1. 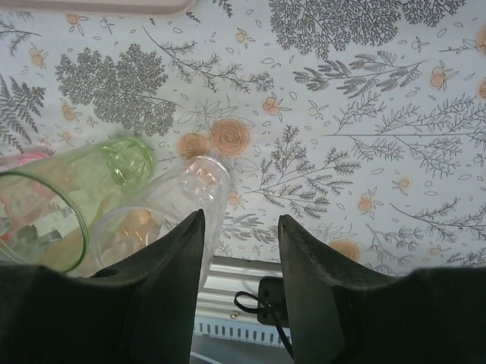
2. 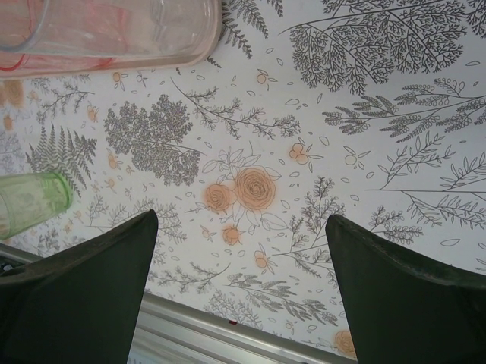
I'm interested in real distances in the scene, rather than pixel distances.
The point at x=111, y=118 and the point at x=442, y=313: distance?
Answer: about 0.336 m
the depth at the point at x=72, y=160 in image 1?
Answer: about 0.226 m
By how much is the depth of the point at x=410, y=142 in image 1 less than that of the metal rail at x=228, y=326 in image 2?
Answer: 0.043 m
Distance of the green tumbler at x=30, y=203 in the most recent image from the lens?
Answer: about 0.344 m
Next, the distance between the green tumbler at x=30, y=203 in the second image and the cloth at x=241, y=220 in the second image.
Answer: about 0.255 m
